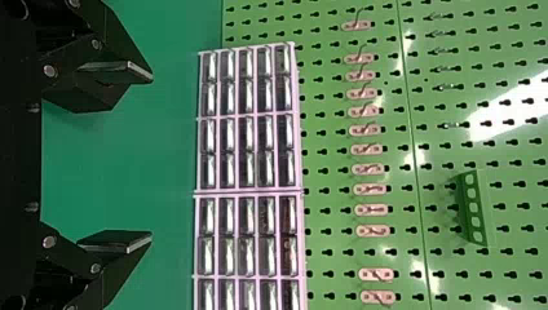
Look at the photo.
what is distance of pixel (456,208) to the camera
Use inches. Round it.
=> 26in
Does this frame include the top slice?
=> no
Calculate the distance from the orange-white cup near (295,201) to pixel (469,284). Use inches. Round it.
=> I can't spot any orange-white cup.
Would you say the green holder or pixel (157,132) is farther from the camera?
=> the green holder
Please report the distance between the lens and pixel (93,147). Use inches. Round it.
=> 13in
